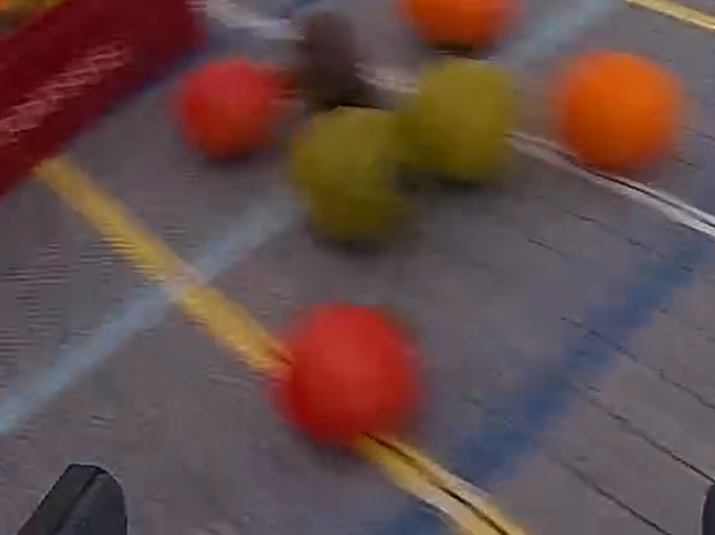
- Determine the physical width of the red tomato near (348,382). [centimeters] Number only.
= 3.0
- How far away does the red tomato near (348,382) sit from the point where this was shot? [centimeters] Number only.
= 16.8
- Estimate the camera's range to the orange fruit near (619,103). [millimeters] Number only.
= 223
